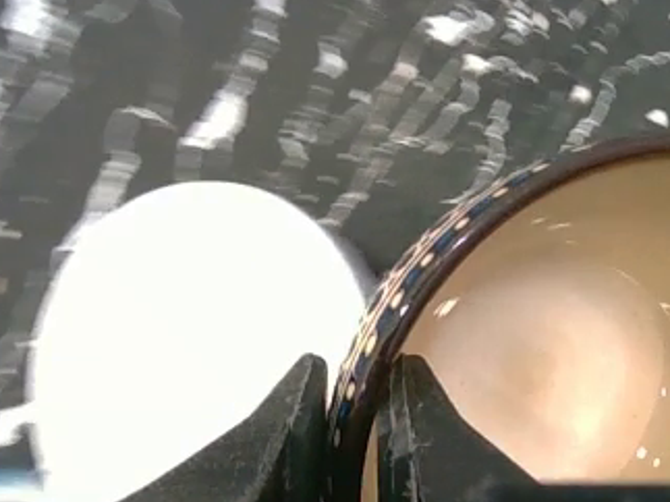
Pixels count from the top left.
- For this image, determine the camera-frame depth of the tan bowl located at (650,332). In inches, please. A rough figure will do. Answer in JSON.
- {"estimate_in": 7}
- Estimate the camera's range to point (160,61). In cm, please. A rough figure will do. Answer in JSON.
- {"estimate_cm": 35}
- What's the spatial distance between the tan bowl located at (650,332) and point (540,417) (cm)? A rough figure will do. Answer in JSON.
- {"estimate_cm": 3}
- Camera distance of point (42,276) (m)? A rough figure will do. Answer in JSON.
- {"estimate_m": 0.36}
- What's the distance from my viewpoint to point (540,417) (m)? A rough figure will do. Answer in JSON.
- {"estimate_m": 0.17}
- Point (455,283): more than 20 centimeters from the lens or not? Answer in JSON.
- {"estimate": false}
